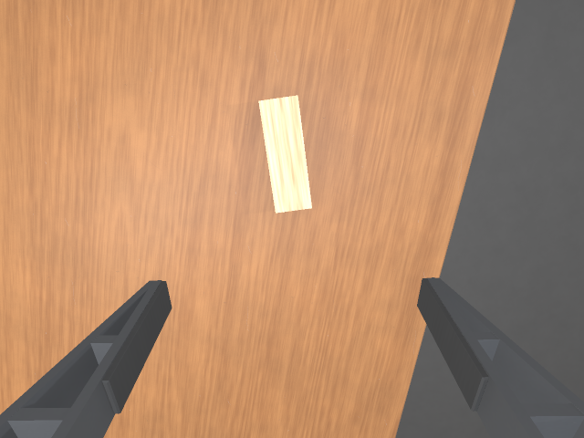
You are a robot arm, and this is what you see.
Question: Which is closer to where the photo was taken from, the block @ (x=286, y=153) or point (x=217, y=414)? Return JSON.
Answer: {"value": "block @ (x=286, y=153)"}

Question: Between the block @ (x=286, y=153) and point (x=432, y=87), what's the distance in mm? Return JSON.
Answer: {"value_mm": 151}

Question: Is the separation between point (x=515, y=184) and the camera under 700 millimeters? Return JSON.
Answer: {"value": false}

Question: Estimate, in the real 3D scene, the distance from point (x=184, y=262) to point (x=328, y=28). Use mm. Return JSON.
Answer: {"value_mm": 264}

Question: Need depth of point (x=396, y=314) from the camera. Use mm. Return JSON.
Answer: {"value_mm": 354}

